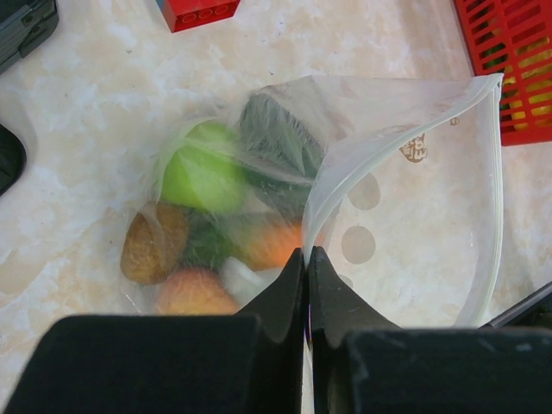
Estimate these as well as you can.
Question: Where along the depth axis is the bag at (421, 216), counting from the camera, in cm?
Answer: 43.5 centimetres

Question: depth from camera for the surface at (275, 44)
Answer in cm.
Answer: 38.3 centimetres

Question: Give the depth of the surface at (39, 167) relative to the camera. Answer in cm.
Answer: 30.7 centimetres

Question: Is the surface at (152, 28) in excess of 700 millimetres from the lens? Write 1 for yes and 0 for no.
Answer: 0

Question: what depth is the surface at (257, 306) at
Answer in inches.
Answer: 3.4 inches

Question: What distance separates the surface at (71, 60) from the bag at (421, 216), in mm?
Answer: 384 millimetres

